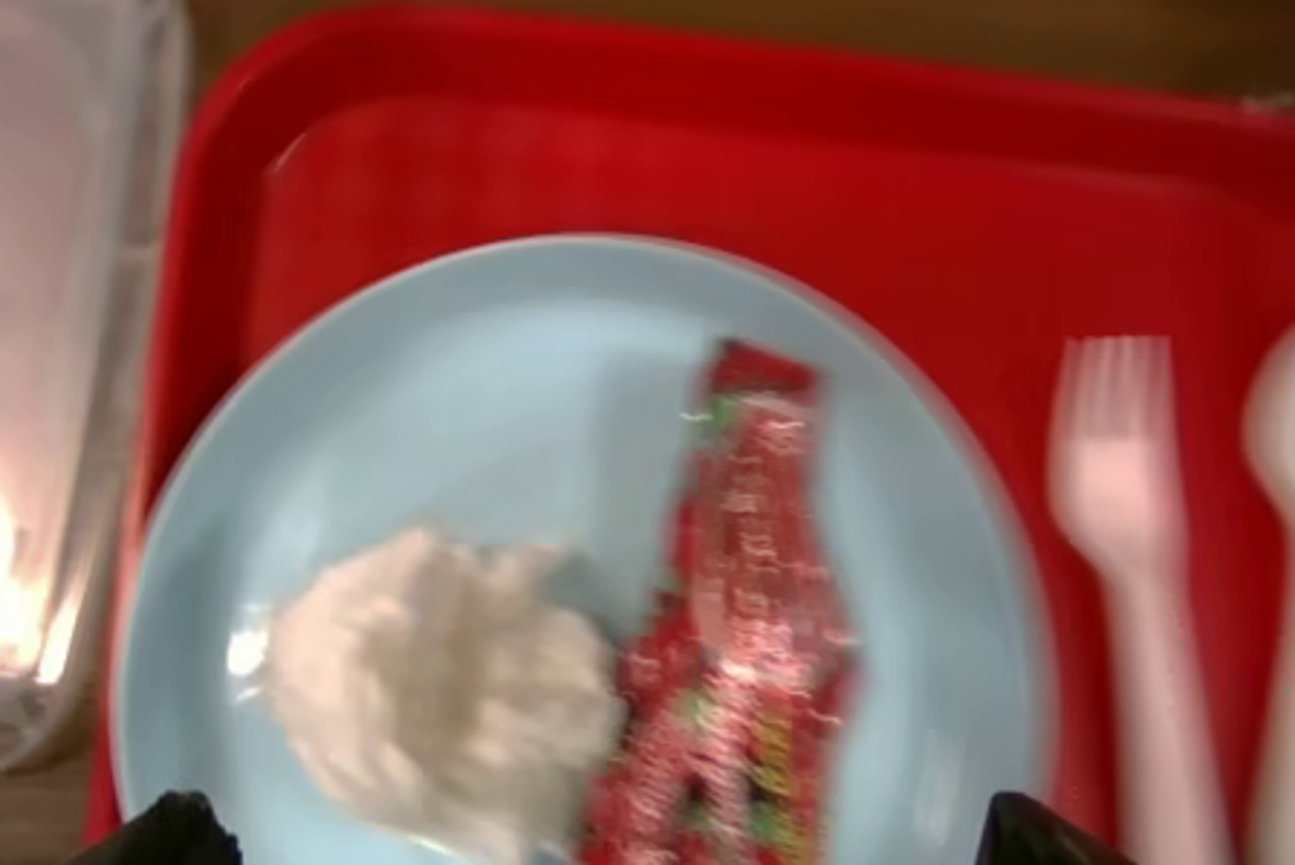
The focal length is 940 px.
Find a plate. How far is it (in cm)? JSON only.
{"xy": [469, 406], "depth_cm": 21.2}
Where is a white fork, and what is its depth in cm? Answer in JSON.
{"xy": [1117, 496], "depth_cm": 22.3}
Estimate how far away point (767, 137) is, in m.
0.233
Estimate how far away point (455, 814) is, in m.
0.183
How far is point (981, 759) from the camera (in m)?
0.205
